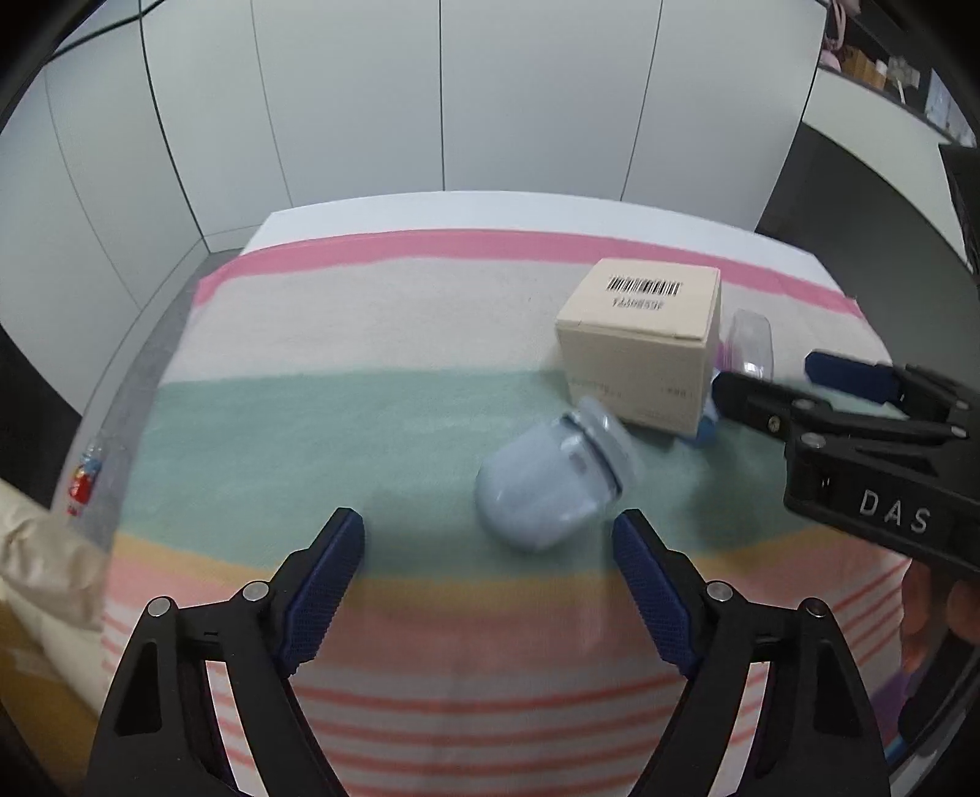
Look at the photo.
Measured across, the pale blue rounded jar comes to 3.7 cm.
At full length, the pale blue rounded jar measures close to 5.8 cm.
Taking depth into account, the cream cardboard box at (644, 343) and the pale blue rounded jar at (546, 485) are 5.3 cm apart.
